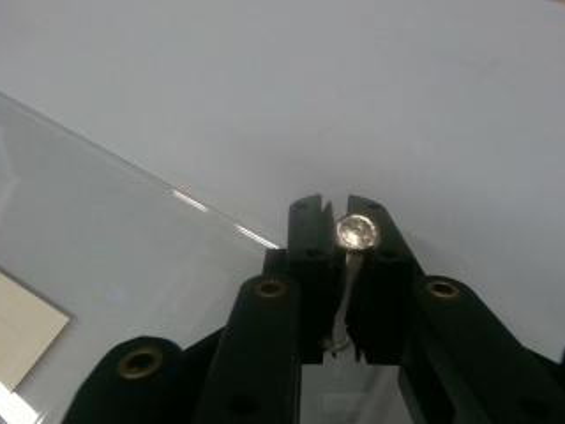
(1) Give a pixel on a round-headed metal pin, and its distance along the optical axis in m.
Solution: (355,234), 0.08 m
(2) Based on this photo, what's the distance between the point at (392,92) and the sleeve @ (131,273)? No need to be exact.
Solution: This image doesn't seem to have a sleeve in it.
(3) Find which of the point at (101,186) and the point at (440,311) lies farther from the camera.
Solution: The point at (101,186) is the farther one.
